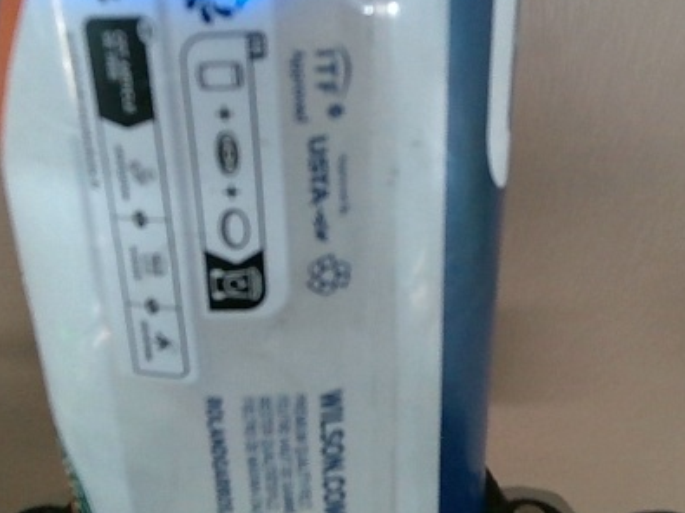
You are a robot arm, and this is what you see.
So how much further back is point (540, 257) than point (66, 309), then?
9.9 cm
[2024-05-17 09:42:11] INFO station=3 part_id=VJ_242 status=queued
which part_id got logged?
VJ_242
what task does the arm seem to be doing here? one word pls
grasping
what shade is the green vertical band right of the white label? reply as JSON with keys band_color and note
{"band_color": "blue", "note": "the band is blue, not green"}
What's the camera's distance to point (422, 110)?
7.6 cm
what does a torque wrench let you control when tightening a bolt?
the tightening torque
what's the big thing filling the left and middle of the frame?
a Wilson tennis ball can
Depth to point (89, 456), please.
9.1 cm
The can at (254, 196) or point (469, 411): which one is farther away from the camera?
Point (469, 411)
